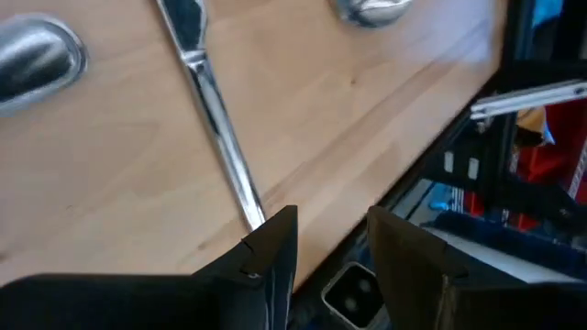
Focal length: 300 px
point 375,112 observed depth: 237 mm
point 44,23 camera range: 91 mm
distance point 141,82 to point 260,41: 60 mm
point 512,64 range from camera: 426 mm
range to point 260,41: 147 mm
